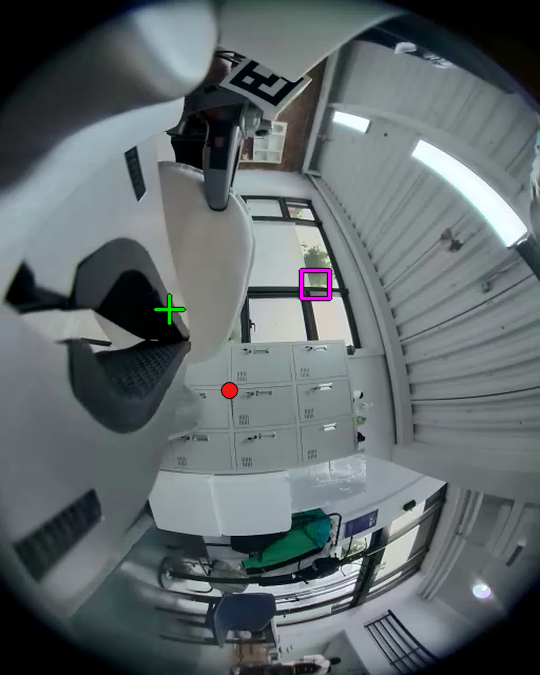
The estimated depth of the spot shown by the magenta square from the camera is 242.1 centimeters.
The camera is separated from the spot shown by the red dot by 106.4 centimeters.
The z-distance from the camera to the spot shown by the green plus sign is 8.0 centimeters.
